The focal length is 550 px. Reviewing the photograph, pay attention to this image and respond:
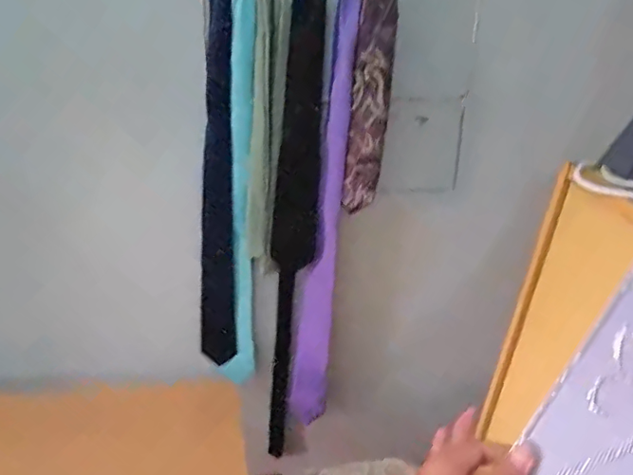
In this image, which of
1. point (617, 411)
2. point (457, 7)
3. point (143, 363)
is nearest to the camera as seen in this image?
point (617, 411)

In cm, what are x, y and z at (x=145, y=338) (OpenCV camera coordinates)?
(-32.8, 19.5, 104.0)

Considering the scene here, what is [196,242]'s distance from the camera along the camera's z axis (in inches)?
40.17

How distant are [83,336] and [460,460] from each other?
2.469 feet

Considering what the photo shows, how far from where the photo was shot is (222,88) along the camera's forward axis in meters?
0.950

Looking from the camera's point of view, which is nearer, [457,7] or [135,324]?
[457,7]

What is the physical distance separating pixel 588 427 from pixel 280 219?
731 millimetres

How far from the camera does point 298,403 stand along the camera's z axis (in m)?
1.227

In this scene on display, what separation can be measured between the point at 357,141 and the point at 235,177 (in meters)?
0.227

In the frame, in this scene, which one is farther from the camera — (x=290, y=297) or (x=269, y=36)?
(x=290, y=297)

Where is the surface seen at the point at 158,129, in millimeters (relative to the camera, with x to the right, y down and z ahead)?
(-222, -152, 779)

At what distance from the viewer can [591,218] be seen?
31.06 inches

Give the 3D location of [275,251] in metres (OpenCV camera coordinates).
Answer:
(-0.078, 0.028, 1.040)

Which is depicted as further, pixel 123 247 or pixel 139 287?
pixel 139 287

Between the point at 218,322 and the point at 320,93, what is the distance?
0.505 meters

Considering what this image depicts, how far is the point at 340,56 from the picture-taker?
90.2cm

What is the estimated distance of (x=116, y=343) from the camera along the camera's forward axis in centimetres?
100.0

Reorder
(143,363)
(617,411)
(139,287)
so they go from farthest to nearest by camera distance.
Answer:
(143,363), (139,287), (617,411)

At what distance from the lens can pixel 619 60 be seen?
3.460 ft

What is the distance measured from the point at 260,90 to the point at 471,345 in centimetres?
82.6

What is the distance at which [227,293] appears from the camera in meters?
1.111

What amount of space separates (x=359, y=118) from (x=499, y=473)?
2.236 feet

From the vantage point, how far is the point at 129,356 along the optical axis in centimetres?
103.8
